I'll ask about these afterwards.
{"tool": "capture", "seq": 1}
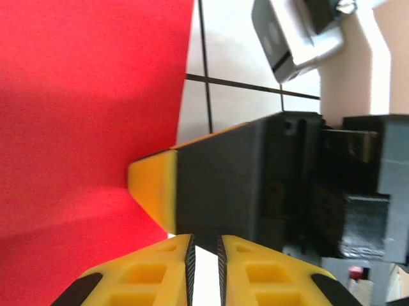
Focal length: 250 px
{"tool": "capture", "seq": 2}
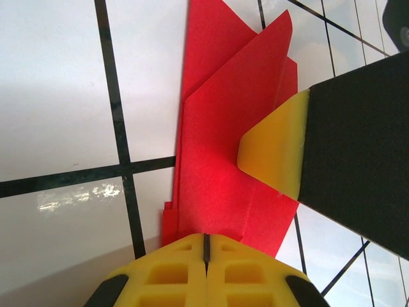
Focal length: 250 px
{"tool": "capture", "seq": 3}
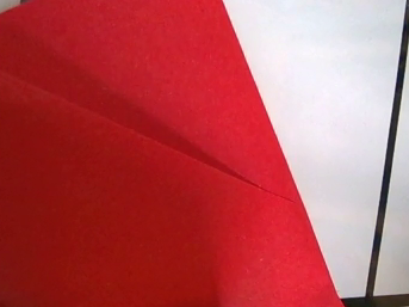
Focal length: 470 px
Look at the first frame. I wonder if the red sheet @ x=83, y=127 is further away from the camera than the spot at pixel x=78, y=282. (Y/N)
Y

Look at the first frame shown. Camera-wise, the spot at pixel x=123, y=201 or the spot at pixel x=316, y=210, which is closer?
The spot at pixel x=316, y=210 is the nearer one.

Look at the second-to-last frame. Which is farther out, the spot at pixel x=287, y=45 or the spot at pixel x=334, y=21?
The spot at pixel x=334, y=21 is farther.

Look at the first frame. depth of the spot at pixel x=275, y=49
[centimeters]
11.9cm, roughly.

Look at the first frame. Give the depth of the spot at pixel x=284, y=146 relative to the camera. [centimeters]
I'd estimate 9.6cm.

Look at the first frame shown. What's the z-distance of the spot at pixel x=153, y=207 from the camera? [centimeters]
It's about 10.9cm away.

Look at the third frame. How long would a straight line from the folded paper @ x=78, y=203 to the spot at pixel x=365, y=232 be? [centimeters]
It comes to 8.3cm.

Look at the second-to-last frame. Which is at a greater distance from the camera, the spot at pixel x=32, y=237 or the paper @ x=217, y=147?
The paper @ x=217, y=147 is farther.

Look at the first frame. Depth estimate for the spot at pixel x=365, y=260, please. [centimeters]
The spot at pixel x=365, y=260 sits about 7.4cm away.

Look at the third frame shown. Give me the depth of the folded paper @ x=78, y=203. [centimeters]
About 7.1cm.

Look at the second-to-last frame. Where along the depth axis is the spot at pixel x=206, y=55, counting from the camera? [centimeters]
The spot at pixel x=206, y=55 sits about 11.4cm away.

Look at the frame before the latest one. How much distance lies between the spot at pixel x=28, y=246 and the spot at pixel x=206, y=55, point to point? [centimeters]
My estimate is 9.7cm.

